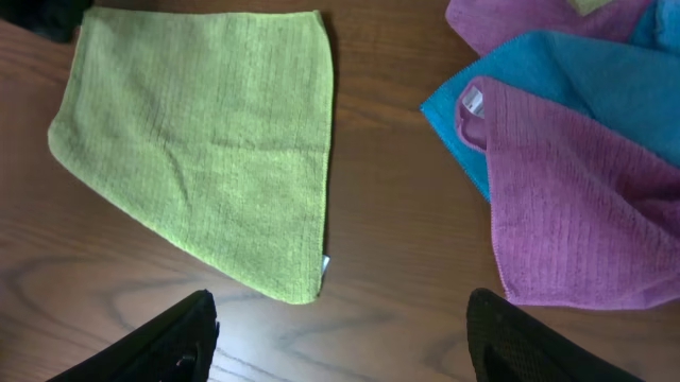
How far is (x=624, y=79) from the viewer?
296 millimetres

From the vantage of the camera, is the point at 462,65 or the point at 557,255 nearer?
the point at 557,255

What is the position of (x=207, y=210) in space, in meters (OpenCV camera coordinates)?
(-0.130, 0.021, 0.345)

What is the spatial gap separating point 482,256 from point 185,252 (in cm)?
29.2

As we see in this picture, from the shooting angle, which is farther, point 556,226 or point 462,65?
point 462,65

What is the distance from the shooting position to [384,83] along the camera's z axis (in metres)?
0.353

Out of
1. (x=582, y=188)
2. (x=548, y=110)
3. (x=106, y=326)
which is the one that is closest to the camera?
(x=582, y=188)

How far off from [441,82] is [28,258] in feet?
1.550

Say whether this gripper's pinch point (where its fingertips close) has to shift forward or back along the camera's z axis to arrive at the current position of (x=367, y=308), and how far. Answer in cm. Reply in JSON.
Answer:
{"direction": "forward", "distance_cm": 23.1}

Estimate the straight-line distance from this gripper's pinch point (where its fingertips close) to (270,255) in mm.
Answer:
248

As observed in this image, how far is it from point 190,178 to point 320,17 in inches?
8.59

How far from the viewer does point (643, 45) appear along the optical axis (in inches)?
12.02

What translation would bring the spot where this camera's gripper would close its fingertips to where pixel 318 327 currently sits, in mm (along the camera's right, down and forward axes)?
(-18, 97, 233)

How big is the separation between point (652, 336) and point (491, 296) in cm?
33.7

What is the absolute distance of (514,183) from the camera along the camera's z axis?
30.9 centimetres

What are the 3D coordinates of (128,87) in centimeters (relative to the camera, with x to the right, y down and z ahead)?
(-22.9, -11.2, 37.5)

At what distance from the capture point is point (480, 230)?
32.6cm

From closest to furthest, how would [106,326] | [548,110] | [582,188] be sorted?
[582,188], [548,110], [106,326]

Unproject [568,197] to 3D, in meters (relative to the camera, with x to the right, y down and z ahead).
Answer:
(0.197, 0.007, 0.290)

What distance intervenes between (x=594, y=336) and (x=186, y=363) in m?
0.359

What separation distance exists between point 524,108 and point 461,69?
79 mm

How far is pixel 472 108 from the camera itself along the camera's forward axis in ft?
1.056

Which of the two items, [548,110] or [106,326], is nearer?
[548,110]

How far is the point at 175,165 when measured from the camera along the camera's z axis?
0.354 meters

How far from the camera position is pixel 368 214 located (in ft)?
1.107

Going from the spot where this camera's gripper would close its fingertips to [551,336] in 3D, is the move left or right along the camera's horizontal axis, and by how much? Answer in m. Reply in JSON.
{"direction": "right", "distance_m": 0.042}

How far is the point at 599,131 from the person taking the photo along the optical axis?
11.45 inches
